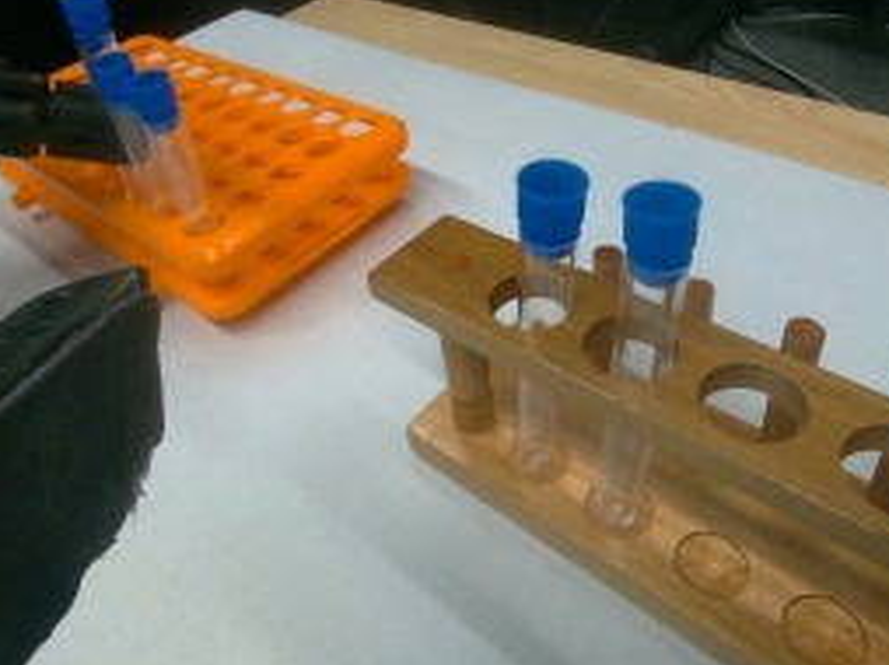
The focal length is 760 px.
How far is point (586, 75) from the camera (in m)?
0.51
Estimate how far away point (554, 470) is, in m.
0.24
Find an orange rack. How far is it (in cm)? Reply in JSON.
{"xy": [306, 166], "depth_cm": 33.8}
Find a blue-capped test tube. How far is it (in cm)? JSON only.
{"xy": [659, 201], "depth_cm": 15.9}
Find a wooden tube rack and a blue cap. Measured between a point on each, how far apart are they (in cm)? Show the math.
Wooden tube rack: at (789, 561), depth ≈ 20.7 cm
Blue cap: at (551, 176), depth ≈ 17.3 cm
Gap in the image plane ≈ 12.3 cm
Depth gap = 20.7 - 17.3 = 3.4 cm
Total distance = √(gap in the image plane² + depth gap²) = √(12.3² + 3.4²) = 12.8 cm
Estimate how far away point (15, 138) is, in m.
0.29
